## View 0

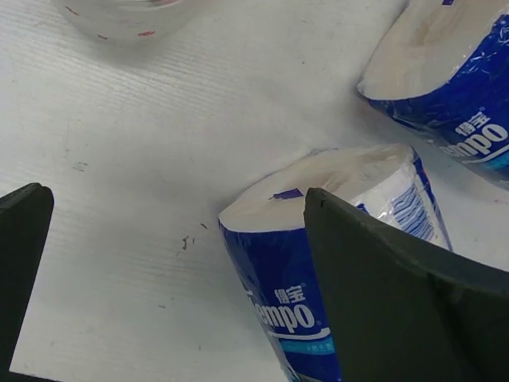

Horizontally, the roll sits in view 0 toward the right.
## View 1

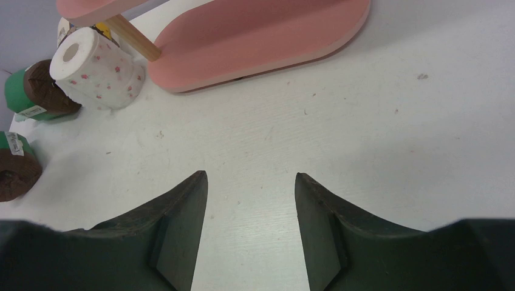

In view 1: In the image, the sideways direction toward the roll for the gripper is left.
